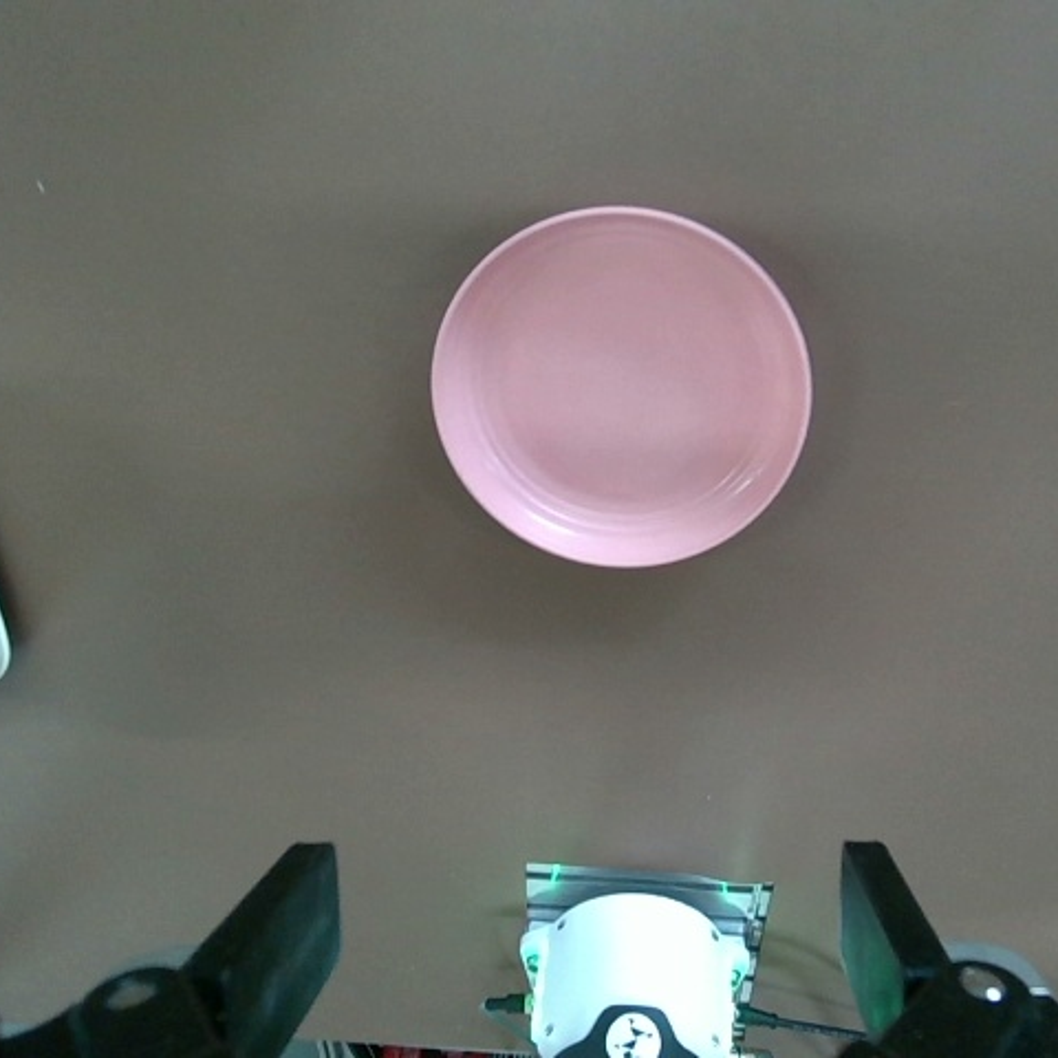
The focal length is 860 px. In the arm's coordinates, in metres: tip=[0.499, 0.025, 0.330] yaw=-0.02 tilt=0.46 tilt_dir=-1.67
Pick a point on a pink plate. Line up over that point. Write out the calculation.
Pink plate: pixel (622, 369)
Going straight down, the gripper lands at: (647, 327)
Offset right in the picture ~ -0.014 m
Offset up in the picture ~ -0.023 m
Picture right, in the arm's axes = (cos(yaw), sin(yaw)) = (cos(-0.02), sin(-0.02)) = (1.000, -0.020)
Picture up, in the arm's axes = (-sin(yaw), cos(yaw)) = (0.020, 1.000)
Move = offset right * picture right + offset up * picture up = -0.014 * (1.000, -0.020) + (-0.023) * (0.020, 1.000) = (-0.014, -0.023) m
Goal = tip + move = (0.499, 0.025) + (-0.014, -0.023) = (0.485, 0.002) m
Distance to move = sqrt((-0.014)**2 + (-0.023)**2) = 0.027 m
Lined up before moving (within 0.02 m)? 0.027 >= 0.02, so no
